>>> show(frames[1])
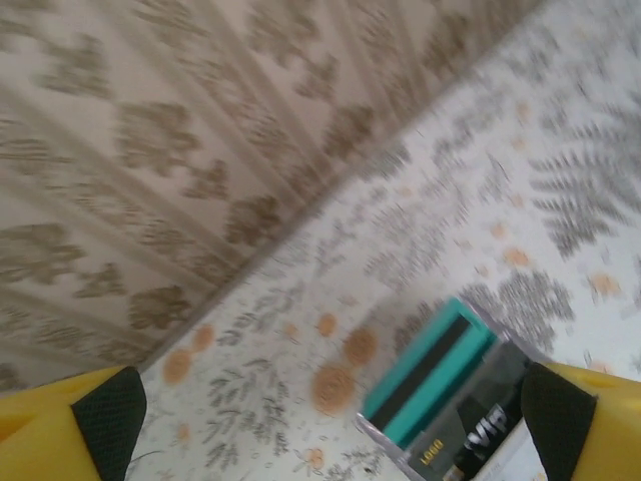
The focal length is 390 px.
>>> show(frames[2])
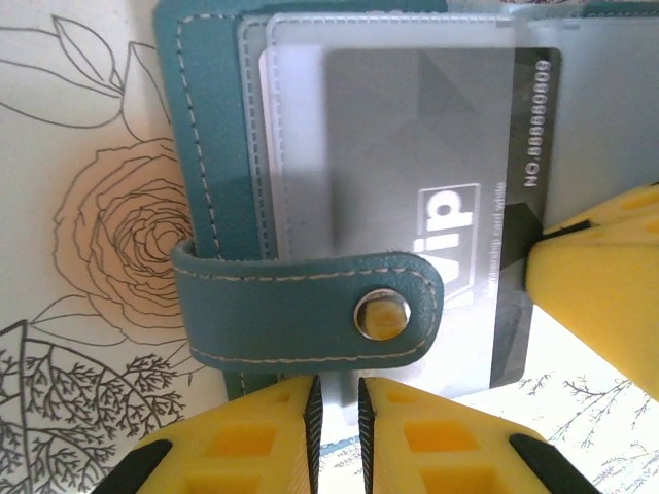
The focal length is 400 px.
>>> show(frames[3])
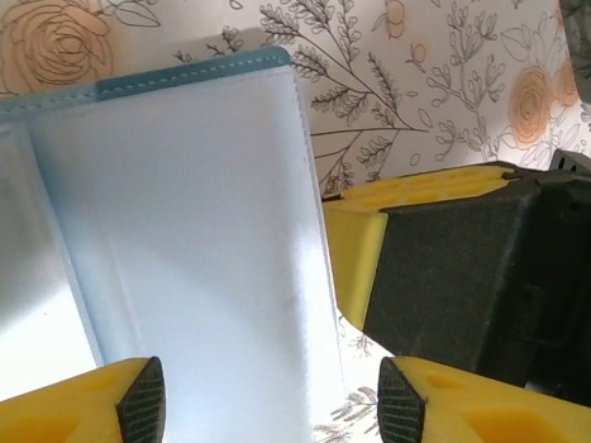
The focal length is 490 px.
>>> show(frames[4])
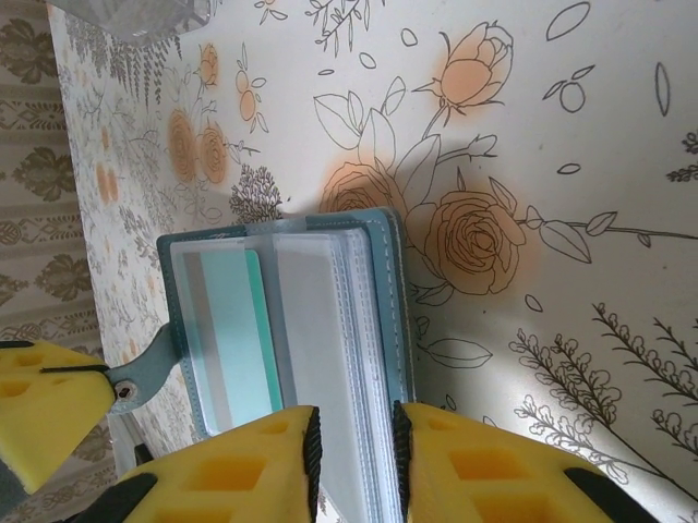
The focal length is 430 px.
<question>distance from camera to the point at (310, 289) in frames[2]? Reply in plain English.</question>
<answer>It's 6.6 centimetres away.</answer>
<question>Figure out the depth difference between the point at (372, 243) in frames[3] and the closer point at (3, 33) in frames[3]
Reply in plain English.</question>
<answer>About 2.7 centimetres further away.</answer>
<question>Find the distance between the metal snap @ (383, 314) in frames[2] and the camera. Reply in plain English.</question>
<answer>Close to 6.7 centimetres.</answer>
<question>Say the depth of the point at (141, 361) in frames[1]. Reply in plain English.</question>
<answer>I'd say 45.6 centimetres.</answer>
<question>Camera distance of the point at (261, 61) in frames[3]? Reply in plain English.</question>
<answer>That's 14.5 centimetres.</answer>
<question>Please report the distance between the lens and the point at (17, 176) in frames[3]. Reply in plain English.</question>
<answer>Estimated at 11.0 centimetres.</answer>
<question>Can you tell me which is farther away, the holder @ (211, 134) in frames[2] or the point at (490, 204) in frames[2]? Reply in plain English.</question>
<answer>The point at (490, 204) in frames[2], it's more distant.</answer>
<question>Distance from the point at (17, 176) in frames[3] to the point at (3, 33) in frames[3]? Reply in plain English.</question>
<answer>Roughly 3.3 centimetres in a straight line.</answer>
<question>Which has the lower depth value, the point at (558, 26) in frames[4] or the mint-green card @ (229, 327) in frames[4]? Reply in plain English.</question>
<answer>It looks like the point at (558, 26) in frames[4] is nearer.</answer>
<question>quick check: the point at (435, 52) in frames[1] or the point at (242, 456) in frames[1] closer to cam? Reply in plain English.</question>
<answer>the point at (242, 456) in frames[1]</answer>
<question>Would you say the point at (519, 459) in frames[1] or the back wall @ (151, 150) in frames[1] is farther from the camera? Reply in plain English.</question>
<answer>The back wall @ (151, 150) in frames[1] lies farther out.</answer>
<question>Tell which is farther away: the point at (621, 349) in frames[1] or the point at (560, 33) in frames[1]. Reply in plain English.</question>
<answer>The point at (560, 33) in frames[1].</answer>
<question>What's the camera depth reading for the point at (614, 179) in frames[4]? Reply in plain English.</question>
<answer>That's 7.8 centimetres.</answer>
